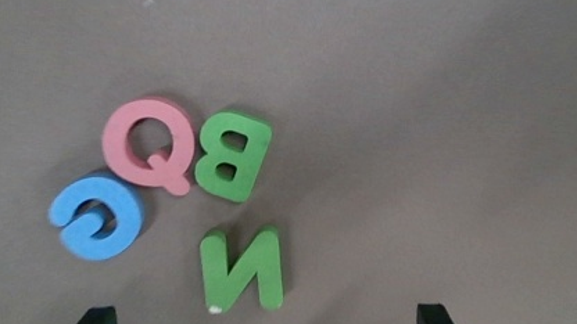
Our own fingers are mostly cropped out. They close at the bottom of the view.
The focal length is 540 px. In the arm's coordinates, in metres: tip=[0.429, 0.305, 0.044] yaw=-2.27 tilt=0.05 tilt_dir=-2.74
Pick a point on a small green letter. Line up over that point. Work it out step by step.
Small green letter: at (261, 259)
Where the gripper would land: (268, 264)
Error right in the picture ≈ -0.003 m
Error up in the picture ≈ 0.002 m
Picture right, in the arm's axes = (cos(yaw), sin(yaw)) = (cos(-2.27), sin(-2.27)) = (-0.644, -0.765)
Picture up, in the arm's axes = (-sin(yaw), cos(yaw)) = (0.765, -0.644)
Move = error right · picture right + error up · picture up = -0.003 · (-0.644, -0.765) + 0.002 · (0.765, -0.644) = (0.003, 0.001) m
Target = tip + move = (0.429, 0.305) + (0.003, 0.001) = (0.432, 0.306) m
Length of the move = √(0.003² + 0.001²) = 0.003 m
Lined up before moving (within 0.02 m)? 0.003 < 0.02, so yes
